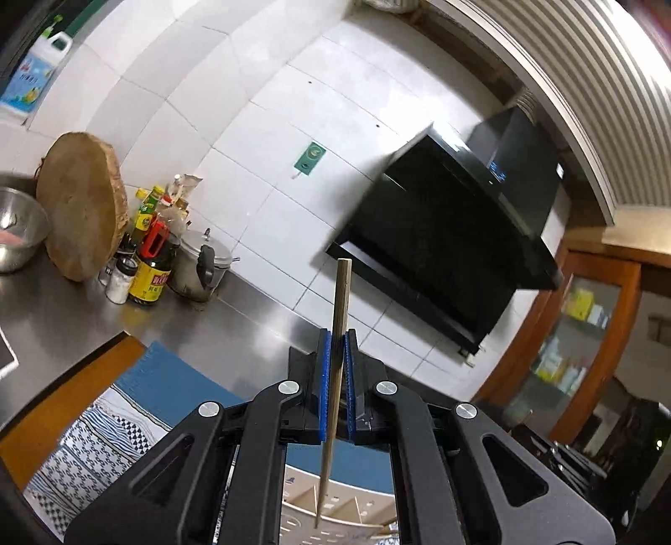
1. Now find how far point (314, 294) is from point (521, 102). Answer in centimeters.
Approximately 136.4 cm
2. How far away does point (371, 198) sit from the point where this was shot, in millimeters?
Approximately 924 mm
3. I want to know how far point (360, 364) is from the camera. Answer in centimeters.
Approximately 9.5 cm
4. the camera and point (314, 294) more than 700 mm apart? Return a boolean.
True
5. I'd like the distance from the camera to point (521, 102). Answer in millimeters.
Approximately 812 mm
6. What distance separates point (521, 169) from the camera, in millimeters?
Approximately 756 mm
